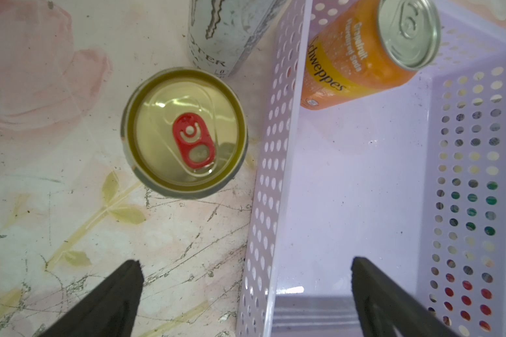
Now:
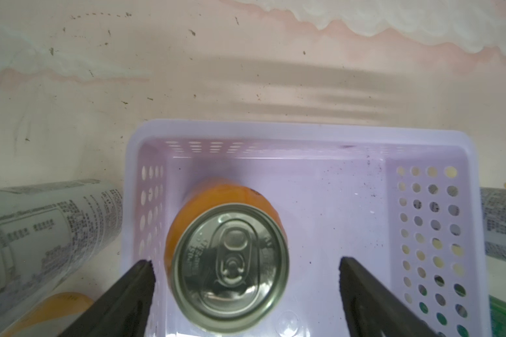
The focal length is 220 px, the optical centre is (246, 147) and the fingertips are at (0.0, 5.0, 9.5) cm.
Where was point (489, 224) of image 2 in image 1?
out of view
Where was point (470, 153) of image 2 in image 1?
out of view
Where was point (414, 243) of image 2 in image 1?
[452, 149]
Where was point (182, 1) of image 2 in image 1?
out of view
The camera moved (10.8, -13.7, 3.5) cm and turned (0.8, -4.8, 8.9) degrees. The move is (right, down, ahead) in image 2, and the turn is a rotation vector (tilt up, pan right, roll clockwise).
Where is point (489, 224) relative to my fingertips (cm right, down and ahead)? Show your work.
Match in image 1: out of view, so can't triangulate
Depth by eye: about 17.7 cm
Right of the camera: about 19.7 cm
Down from the camera: about 5.8 cm
Offset = (right, down, depth) - fingertips = (19.7, 5.8, 17.7) - (0.0, 5.0, 9.5) = (19.7, 0.8, 8.2) cm
If I closed now, would that point be between the fingertips? no
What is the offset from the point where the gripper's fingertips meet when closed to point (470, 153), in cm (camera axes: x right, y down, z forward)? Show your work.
Match in image 1: out of view, so can't triangulate
Depth by eye: about 17.2 cm
Right of the camera = (x - centre x) * depth / focal length = (470 - 246) * 17.2 / 220 = 17.5 cm
Down from the camera = (y - centre y) * depth / focal length = (153 - 147) * 17.2 / 220 = 0.5 cm
Offset = (right, down, depth) - fingertips = (17.5, 0.5, 17.2) - (0.0, 5.0, 9.5) = (17.5, -4.5, 7.7) cm
If I closed now, would that point be between the fingertips? no
